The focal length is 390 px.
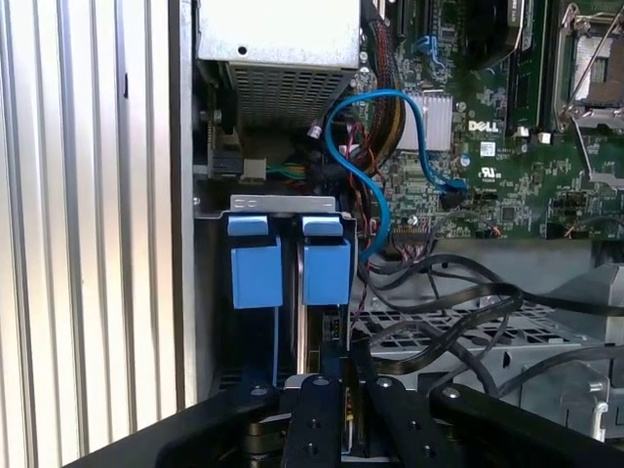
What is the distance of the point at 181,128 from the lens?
0.14 metres

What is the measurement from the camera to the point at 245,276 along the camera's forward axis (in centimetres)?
16.3

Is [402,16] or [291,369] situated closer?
[291,369]

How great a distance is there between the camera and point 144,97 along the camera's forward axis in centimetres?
29.4

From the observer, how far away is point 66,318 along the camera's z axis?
29.9cm

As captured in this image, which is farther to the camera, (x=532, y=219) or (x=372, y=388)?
(x=532, y=219)

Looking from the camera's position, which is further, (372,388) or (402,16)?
(402,16)

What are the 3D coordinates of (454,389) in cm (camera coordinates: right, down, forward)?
(3.9, 4.0, 10.3)

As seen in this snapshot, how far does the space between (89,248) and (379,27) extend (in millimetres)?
260

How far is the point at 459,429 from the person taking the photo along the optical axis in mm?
95

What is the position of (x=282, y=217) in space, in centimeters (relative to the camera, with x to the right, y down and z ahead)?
(-1.3, -0.9, 17.1)

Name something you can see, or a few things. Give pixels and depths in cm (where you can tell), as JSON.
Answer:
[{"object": "disk", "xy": [327, 257], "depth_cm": 16.7}, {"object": "motherboard", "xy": [507, 146], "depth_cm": 31.9}, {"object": "blue cable", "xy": [333, 144]}]

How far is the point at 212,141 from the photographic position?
0.17m

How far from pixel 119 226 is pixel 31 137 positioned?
8.8 cm

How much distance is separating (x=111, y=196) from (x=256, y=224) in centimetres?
19.4

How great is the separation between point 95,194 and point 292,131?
160 mm

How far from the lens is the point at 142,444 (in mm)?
82

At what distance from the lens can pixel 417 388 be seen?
24.0 centimetres
